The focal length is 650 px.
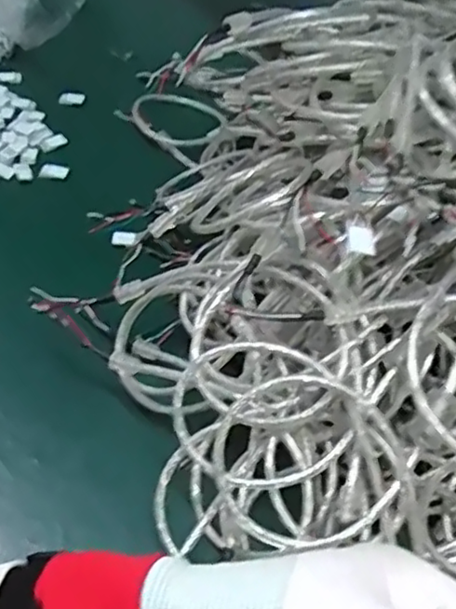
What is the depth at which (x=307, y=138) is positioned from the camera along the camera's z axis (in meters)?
0.38

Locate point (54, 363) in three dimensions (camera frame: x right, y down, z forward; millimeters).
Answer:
(-99, 34, 364)

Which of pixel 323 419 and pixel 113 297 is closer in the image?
pixel 323 419

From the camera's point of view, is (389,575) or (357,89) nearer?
(389,575)

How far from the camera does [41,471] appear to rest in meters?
0.35

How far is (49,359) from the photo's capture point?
364 mm

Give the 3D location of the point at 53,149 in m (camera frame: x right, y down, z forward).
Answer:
(-0.147, -0.131, 0.537)

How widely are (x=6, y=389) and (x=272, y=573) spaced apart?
0.20 meters

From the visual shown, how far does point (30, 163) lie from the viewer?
1.693 feet

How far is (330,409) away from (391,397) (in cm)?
3.3

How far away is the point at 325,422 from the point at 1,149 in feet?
1.15

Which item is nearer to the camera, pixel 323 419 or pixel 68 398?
pixel 323 419

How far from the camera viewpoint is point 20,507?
13.26 inches

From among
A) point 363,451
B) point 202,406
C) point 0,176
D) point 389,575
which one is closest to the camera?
point 389,575

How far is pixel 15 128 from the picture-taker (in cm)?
53.4

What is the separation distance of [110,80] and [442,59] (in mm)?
318

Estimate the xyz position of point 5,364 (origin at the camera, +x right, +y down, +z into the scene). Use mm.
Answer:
(-128, 35, 366)

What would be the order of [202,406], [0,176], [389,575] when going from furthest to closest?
[0,176]
[202,406]
[389,575]

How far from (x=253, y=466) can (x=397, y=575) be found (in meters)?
0.12

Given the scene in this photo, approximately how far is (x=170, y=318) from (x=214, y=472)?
0.432 ft

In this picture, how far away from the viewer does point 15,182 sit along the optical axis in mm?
499

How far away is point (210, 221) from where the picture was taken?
18.19 inches

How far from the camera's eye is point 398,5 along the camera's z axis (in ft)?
1.29
